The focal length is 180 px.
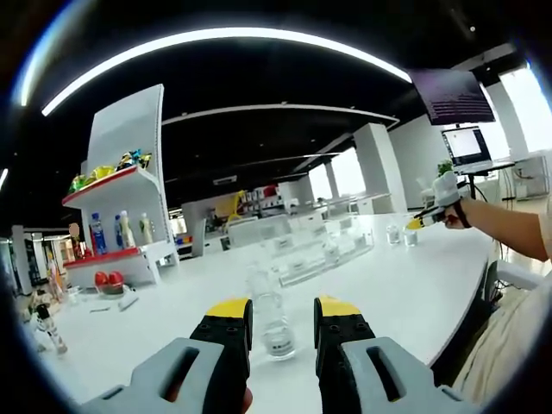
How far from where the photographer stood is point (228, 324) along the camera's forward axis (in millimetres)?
70

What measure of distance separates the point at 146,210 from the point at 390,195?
179.07 inches

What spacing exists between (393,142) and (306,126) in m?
2.952

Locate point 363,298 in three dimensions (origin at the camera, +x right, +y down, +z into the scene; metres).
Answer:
(0.149, 0.161, 0.279)

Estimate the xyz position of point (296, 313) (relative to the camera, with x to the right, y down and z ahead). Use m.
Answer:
(0.027, 0.189, 0.295)

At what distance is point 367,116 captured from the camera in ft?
12.436

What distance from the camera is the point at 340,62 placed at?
2.051 metres

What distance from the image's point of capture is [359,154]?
4.616 m

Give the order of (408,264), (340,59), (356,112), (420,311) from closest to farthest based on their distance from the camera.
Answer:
(420,311), (408,264), (340,59), (356,112)

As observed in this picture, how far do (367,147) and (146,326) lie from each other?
16.593 feet

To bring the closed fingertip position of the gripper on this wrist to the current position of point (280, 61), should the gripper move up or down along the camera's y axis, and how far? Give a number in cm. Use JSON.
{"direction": "up", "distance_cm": 216.2}

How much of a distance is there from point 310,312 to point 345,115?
14.510 ft

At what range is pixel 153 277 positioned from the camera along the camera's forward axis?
59.7cm

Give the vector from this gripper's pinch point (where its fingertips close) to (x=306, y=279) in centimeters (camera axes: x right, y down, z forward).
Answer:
(6.7, 12.6, 31.7)

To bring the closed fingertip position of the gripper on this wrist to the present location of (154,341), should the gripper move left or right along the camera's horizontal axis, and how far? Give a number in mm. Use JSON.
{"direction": "left", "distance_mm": 240}

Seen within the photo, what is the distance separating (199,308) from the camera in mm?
368

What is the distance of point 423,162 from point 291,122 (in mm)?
3730

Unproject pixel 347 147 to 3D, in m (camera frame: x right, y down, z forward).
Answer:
(2.106, -2.017, 5.356)

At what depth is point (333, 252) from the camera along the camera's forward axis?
48.7 cm

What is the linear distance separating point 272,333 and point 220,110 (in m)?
3.118

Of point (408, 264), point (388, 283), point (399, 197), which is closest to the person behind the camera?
point (388, 283)

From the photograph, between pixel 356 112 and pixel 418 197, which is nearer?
pixel 356 112

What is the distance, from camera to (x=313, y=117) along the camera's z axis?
366.6 cm

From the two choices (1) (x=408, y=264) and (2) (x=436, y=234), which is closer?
(1) (x=408, y=264)

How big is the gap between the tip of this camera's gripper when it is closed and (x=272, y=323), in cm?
10.6

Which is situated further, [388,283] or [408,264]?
[408,264]

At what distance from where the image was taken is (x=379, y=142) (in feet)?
12.877
